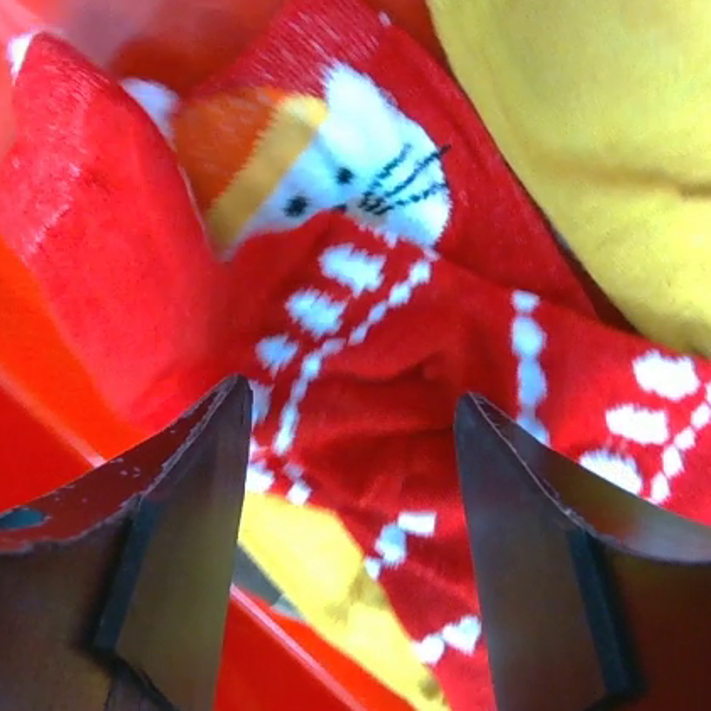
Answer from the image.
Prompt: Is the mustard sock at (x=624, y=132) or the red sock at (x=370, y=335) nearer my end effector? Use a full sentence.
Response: Of the red sock at (x=370, y=335) and the mustard sock at (x=624, y=132), the fingertips are closer to the red sock.

